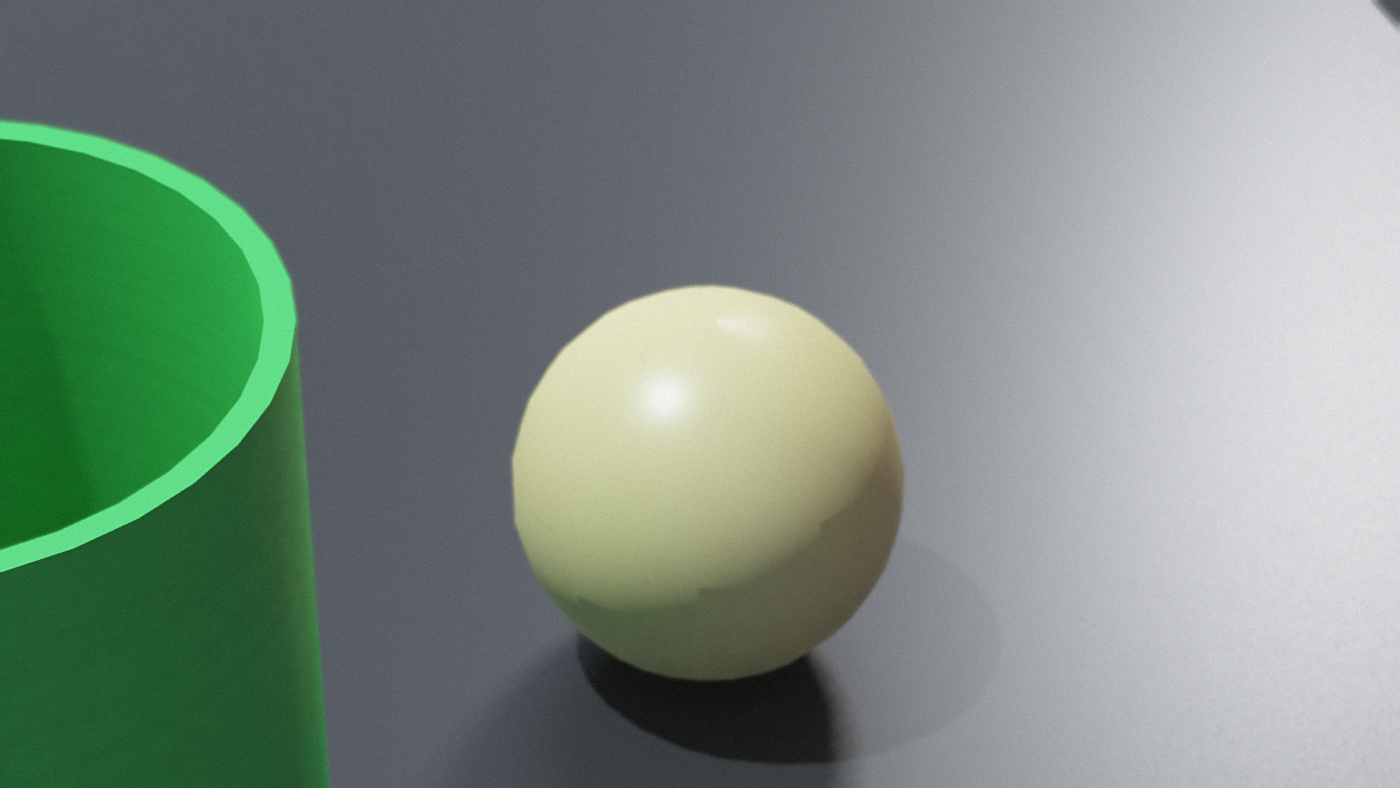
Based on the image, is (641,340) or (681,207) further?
(681,207)

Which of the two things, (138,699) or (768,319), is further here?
(768,319)

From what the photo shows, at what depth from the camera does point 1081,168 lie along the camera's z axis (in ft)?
2.030

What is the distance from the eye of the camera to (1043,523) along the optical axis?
0.552 meters

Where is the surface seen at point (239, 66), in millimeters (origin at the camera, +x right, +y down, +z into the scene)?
(-67, -48, 643)

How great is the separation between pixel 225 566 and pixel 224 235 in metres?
0.041

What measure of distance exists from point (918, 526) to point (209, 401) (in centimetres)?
12.5

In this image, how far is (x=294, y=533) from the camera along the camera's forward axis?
1.401ft

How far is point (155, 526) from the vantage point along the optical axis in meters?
0.400

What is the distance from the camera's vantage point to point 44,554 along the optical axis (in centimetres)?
39.4

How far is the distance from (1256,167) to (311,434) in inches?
5.64

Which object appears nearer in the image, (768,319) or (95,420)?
(95,420)

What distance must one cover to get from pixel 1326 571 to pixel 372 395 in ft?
0.415

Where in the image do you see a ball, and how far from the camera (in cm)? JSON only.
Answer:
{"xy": [708, 483], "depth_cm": 49.7}

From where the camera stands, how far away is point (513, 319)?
0.589 meters

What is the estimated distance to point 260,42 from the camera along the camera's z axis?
0.648m

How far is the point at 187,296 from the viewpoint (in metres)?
0.450

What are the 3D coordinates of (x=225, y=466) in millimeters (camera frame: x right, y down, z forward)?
(-44, 7, 406)
